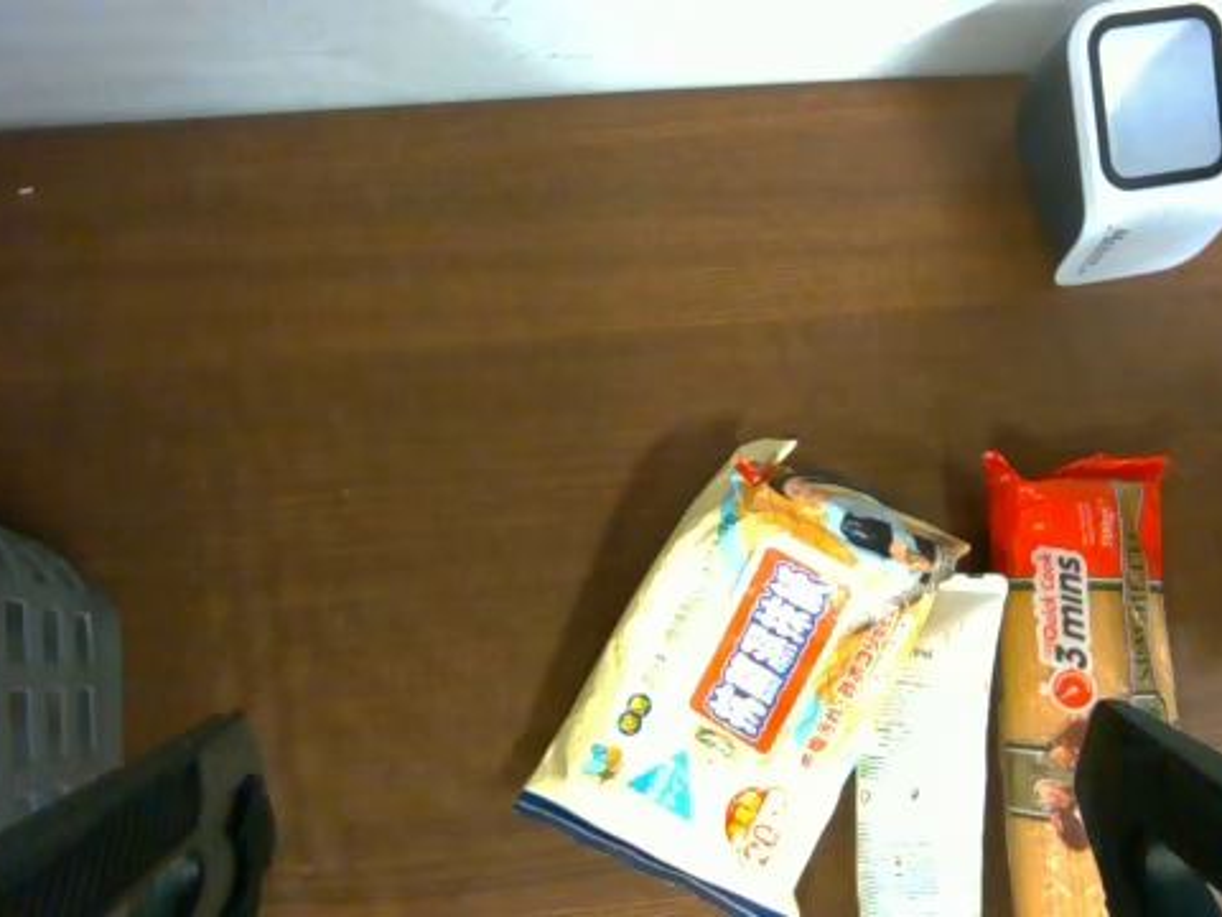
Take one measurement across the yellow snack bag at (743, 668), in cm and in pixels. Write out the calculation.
Actual span ≈ 11.8 cm
Endpoints: (628, 613), (867, 728)
Span in pixels = sqrt((867 - 628)^2 + (728 - 613)^2) = 265 px
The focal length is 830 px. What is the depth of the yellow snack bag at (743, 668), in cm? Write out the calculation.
Distance from the camera = focal length * actual span / span in pixels = 830 * 11.8 / 265 = 37.0 cm
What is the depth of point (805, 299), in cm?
45.9
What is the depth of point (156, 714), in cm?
39.1
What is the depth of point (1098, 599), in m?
0.387
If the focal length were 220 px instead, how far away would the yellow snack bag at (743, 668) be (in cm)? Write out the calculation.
Distance from the camera = focal length * actual span / span in pixels = 220 * 11.8 / 265 = 9.8 cm
